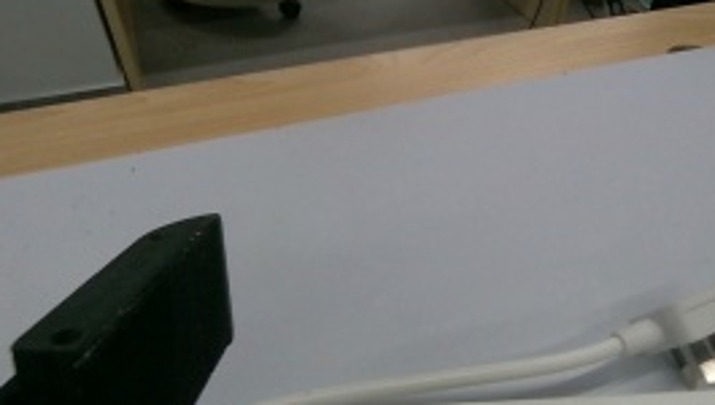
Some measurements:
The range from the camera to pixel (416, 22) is 1.71 m.
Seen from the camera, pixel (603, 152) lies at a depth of 0.33 m.
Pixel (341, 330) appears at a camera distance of 0.25 m.
